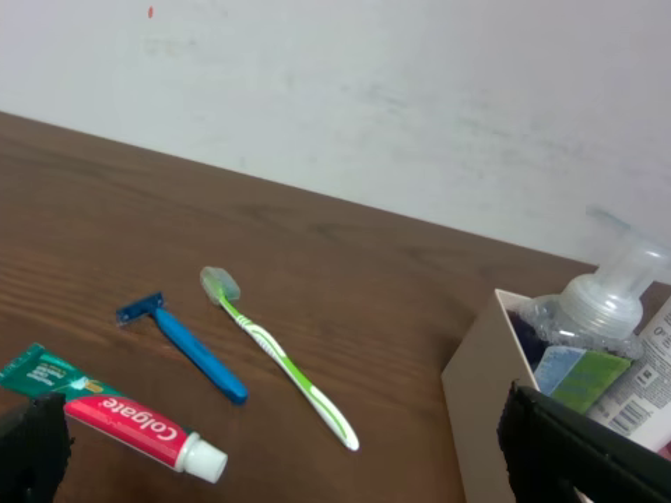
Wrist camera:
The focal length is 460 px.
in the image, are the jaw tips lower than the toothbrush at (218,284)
Yes

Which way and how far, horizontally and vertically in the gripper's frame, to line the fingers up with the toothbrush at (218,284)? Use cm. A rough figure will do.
5 centimeters to the left, 12 centimeters down

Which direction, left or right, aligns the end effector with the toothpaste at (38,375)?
Left

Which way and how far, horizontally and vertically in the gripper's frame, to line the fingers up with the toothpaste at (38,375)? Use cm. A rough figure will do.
14 centimeters to the left, 11 centimeters down

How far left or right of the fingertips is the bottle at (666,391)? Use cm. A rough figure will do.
25 centimeters to the right

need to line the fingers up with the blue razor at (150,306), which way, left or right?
Left

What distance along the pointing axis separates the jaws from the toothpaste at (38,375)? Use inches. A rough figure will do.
5 inches

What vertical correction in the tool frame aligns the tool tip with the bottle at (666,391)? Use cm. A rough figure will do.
13 centimeters down

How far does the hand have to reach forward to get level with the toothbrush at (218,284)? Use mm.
258 millimeters

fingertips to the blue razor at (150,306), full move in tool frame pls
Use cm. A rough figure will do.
10 centimeters to the left, 12 centimeters down, 22 centimeters forward

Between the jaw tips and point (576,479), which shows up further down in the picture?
Point (576,479)

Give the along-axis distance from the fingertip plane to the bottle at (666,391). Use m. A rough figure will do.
0.15 meters

